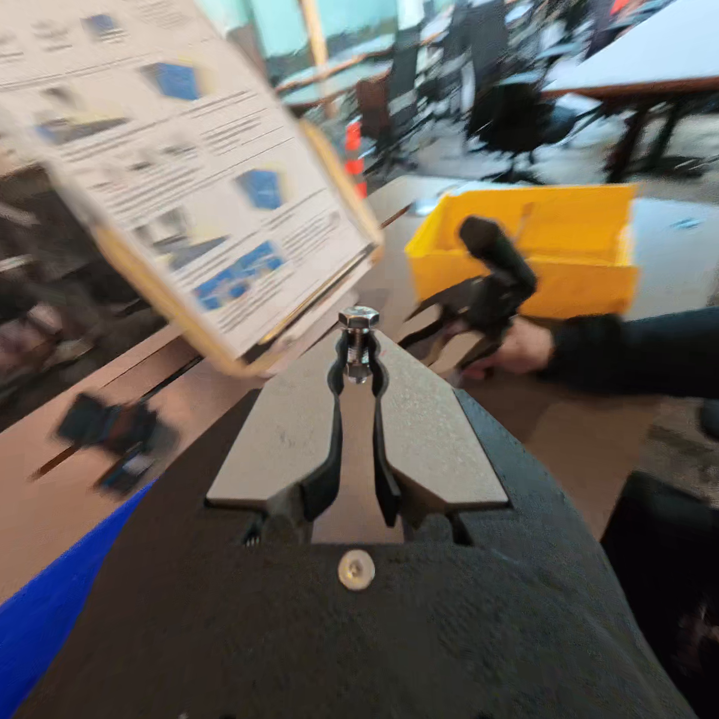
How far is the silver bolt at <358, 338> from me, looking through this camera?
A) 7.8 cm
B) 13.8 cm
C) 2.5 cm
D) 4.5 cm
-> B
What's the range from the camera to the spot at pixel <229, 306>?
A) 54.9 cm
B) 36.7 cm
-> B
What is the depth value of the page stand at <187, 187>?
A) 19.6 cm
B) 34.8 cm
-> B
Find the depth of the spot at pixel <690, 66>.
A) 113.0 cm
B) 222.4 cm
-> A
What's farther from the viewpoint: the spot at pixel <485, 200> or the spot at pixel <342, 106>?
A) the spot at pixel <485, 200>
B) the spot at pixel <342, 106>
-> B
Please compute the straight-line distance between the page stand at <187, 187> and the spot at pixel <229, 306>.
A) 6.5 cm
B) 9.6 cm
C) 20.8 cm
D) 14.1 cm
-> D
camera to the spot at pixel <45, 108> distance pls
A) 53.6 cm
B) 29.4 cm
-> B
